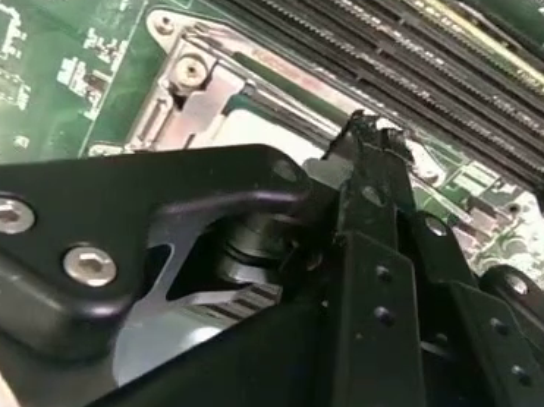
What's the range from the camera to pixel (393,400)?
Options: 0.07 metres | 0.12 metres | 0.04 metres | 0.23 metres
0.07 metres
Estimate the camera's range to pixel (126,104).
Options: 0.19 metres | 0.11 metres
0.19 metres
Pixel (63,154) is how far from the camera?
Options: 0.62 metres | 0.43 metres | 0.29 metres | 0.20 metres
0.20 metres
